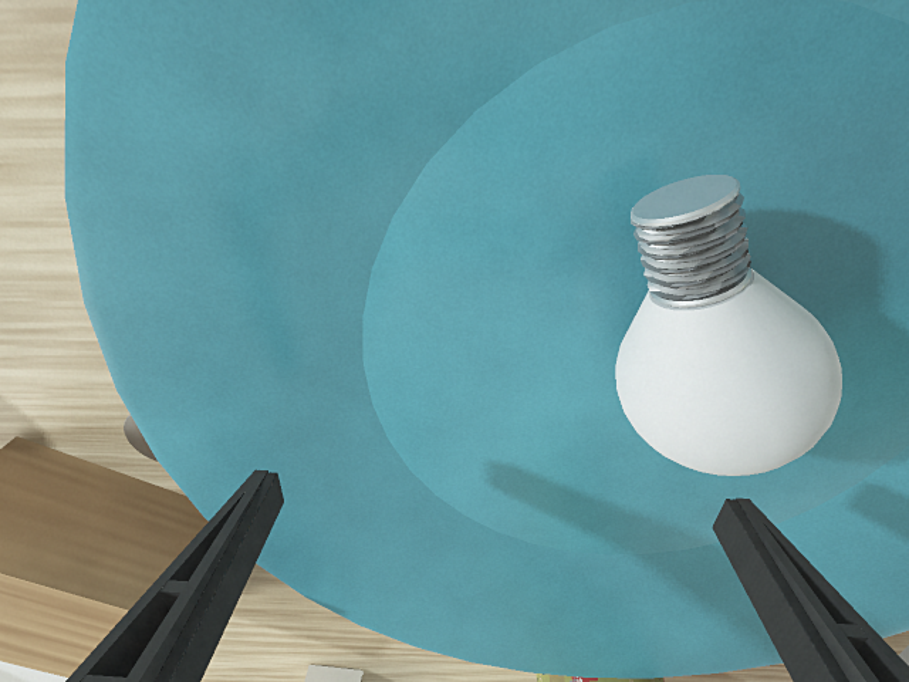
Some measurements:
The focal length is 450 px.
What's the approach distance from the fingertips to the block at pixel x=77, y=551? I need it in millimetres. 8 millimetres.
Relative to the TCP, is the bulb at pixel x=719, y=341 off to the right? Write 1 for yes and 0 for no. 1
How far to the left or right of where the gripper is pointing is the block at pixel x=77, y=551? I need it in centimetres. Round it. Left 12 centimetres.
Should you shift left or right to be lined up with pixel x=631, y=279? Right.
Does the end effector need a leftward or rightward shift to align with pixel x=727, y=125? Right.
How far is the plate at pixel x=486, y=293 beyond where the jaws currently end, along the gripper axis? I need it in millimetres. 30 millimetres.
